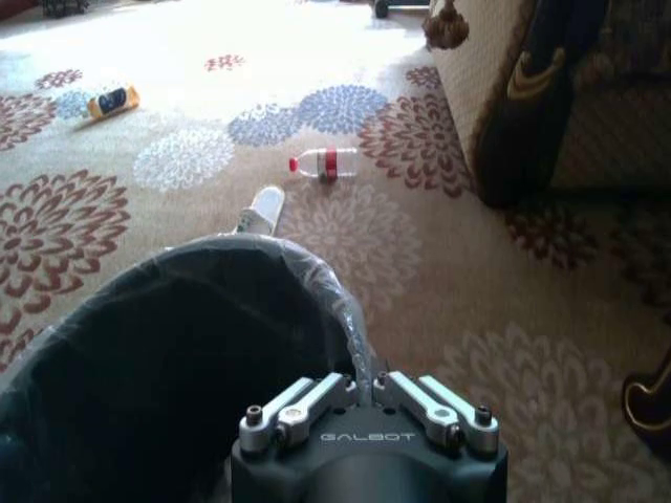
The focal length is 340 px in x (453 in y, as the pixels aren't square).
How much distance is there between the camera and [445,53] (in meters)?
1.216

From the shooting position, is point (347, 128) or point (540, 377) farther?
point (347, 128)

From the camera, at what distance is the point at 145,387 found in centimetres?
24.1

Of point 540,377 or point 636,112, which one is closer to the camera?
point 540,377

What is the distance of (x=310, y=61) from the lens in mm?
1684

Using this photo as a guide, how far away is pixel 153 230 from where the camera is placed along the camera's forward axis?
913 millimetres

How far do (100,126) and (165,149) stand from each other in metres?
0.370

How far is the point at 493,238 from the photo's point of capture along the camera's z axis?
2.771 feet

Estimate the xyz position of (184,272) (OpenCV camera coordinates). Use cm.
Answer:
(-11.2, 0.7, 24.5)

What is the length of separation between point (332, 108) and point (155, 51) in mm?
1217

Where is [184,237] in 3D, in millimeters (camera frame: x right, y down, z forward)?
(-403, -44, 885)

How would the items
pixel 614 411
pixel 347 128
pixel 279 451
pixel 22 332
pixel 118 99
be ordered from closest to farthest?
pixel 279 451, pixel 614 411, pixel 22 332, pixel 347 128, pixel 118 99

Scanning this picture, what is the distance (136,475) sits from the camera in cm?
23.8

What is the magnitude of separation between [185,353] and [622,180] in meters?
1.047

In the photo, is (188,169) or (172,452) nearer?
(172,452)

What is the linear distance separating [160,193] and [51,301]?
35.4 centimetres

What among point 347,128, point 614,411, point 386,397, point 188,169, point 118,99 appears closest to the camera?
point 386,397

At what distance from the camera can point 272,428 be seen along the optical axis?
12.3cm

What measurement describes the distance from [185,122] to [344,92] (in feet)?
2.106

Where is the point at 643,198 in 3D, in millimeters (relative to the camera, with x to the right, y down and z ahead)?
(809, -124, 910)

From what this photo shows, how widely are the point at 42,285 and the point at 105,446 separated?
2.609 ft

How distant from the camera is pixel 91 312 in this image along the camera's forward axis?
0.224 meters

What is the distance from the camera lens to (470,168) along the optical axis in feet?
2.985
